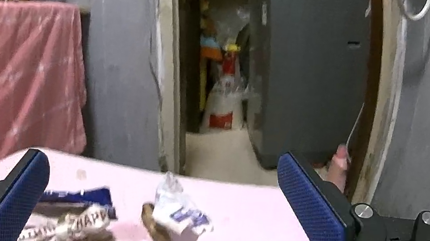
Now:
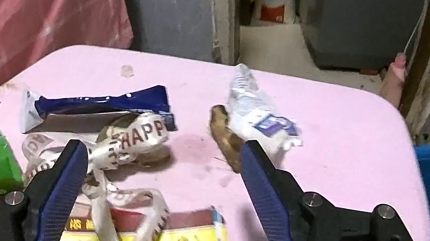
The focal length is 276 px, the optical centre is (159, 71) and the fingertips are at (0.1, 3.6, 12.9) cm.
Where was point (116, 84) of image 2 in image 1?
[72, 184]
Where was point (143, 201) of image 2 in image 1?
out of view
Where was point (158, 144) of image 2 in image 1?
[102, 227]
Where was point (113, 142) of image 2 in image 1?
[70, 223]
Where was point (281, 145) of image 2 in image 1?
[190, 229]
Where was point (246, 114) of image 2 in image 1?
[163, 208]
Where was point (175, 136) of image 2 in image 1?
[115, 223]
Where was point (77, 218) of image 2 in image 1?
out of view
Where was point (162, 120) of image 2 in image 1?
[106, 211]
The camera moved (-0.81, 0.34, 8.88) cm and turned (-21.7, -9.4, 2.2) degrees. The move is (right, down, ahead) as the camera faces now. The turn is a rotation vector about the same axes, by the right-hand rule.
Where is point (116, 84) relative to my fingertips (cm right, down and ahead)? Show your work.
Match in image 1: (72, 184)
Lens distortion: too large to triangulate
Depth by eye: about 29.2 cm
Right of the camera: about -4.7 cm
Down from the camera: about 1.4 cm
From the fingertips = (right, down, depth) - fingertips = (-4.7, 1.4, 29.2) - (0.1, 3.6, 12.9) = (-4.8, -2.2, 16.3) cm
Between the fingers? no
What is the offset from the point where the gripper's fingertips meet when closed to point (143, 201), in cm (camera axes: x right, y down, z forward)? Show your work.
Match in image 1: out of view, so can't triangulate
Depth by eye: about 14.8 cm
Right of the camera: about -1.0 cm
Down from the camera: about 7.6 cm
From the fingertips = (right, down, depth) - fingertips = (-1.0, 7.6, 14.8) - (0.1, 3.6, 12.9) = (-1.1, 4.0, 1.9) cm
Between the fingers? no
